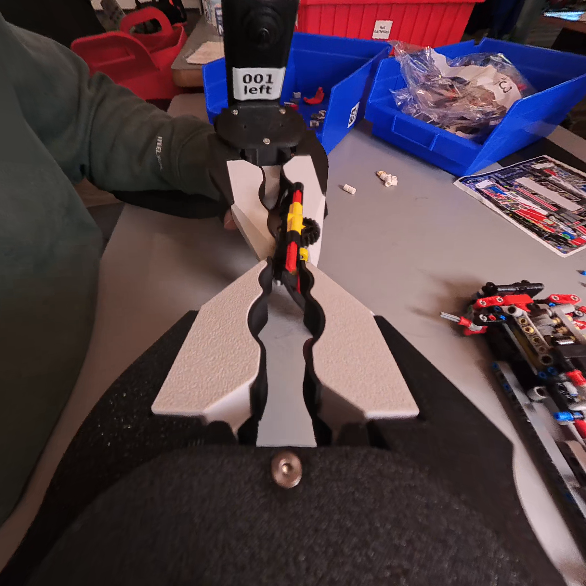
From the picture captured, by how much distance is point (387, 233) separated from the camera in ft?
1.03

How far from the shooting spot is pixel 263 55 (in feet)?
0.57

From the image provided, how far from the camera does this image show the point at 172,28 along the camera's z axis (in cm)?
94.2

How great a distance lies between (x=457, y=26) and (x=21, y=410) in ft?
3.29

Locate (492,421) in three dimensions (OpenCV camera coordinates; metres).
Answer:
(0.143, 0.092, 0.194)

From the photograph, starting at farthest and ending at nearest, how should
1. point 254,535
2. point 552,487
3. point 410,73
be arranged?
point 410,73
point 552,487
point 254,535

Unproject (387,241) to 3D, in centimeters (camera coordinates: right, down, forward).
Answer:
(11.0, -6.1, 30.6)

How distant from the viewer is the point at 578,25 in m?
1.29

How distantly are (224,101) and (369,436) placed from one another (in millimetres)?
530

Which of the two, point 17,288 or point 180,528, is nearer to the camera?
point 180,528

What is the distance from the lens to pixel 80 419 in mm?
191

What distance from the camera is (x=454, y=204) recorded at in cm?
35.0

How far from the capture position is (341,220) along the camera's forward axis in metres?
0.33

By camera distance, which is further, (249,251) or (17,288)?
(249,251)

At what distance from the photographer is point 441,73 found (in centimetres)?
43.5

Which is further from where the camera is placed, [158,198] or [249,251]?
[158,198]

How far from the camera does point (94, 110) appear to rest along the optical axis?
285mm

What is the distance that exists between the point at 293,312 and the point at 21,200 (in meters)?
0.24

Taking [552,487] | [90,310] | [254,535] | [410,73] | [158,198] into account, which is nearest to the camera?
[254,535]

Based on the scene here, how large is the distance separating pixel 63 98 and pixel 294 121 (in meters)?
0.25

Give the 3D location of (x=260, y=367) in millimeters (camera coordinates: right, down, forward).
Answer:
(-9, 21, 75)

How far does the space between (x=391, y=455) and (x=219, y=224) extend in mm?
316

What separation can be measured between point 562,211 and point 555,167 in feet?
0.41
